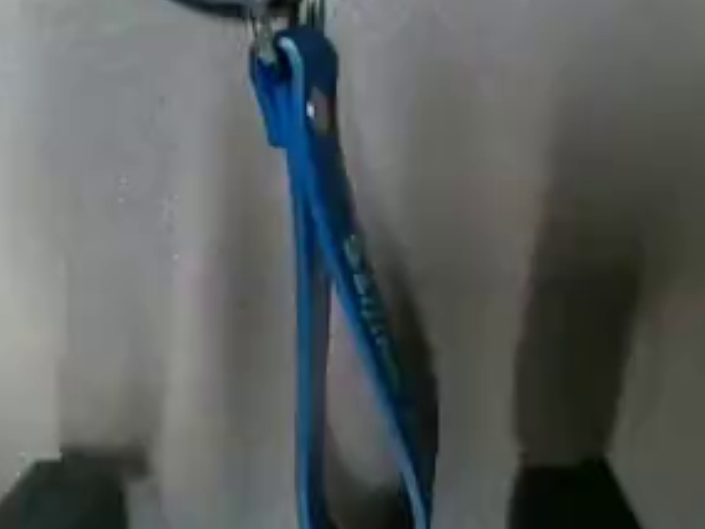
Q1. The point at (617, 203) — depth (mm)? Just the number.
A1. 163

Q2. How far does the camera sit from the point at (1, 40) (mm)? Just the number.
A2. 158

Q3. How far is the point at (483, 23) from me, looking through this camera (mm)? Just the number.
A3. 156

Q4. Compute the depth of the point at (332, 423) in camera coordinates. In mm, please. Just the number.
A4. 172

Q5. How far away does the point at (599, 248) sit from the point where this was shot (mm)? Just the number.
A5. 164

Q6. distance from camera to the point at (614, 386) (mm)? Just the number.
A6. 170

Q7. Work out how far the point at (453, 507) is from the camera's viewpoint. In mm, please. Just the number.
A7. 175

